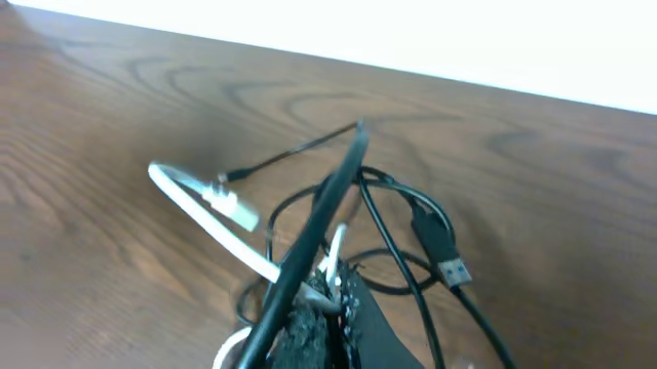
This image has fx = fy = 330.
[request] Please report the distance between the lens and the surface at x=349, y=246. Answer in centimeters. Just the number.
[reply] 29.3
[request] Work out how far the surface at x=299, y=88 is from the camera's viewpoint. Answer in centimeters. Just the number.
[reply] 43.2
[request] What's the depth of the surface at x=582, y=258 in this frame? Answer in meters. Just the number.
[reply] 0.261
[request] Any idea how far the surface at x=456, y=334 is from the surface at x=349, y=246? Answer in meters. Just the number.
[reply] 0.106
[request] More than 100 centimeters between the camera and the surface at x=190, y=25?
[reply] No
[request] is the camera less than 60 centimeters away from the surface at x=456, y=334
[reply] Yes
